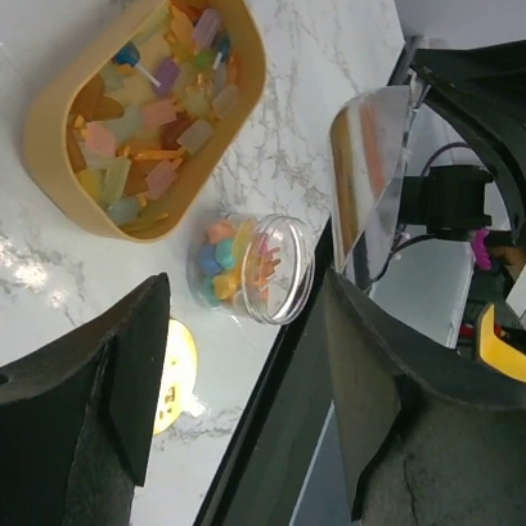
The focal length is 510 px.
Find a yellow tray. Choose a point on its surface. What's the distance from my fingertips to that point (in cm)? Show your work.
Where the fingertips would meet: at (243, 282), depth ≈ 14.9 cm
Yellow tray: at (45, 127), depth ≈ 24.8 cm
Ahead = object depth − fingertip depth = 24.8 − 14.9 = 9.9 cm
Right of the fingertips ≈ -9.9 cm
Down from the fingertips ≈ -6.4 cm
Straight-line distance = √(ahead² + right² + down²) = √(9.9² + (-9.9)² + (-6.4)²) = 15.4 cm
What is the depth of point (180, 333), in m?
0.361
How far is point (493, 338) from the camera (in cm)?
322.0
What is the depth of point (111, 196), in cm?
29.1
